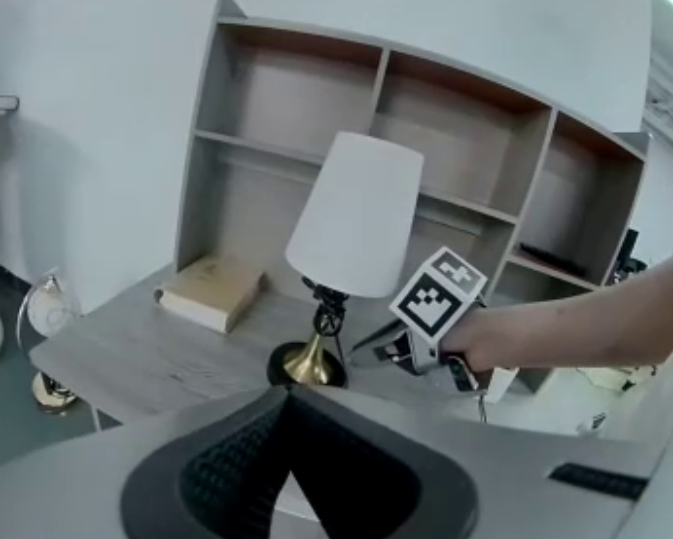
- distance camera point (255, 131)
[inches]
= 23.4
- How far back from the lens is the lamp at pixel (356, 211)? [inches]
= 13.2
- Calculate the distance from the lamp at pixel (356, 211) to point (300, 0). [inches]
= 21.2
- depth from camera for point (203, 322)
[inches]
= 20.3
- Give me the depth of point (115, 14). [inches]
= 18.7
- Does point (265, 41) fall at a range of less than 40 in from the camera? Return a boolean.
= True
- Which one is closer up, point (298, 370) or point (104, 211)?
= point (298, 370)
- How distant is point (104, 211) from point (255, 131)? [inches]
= 20.8
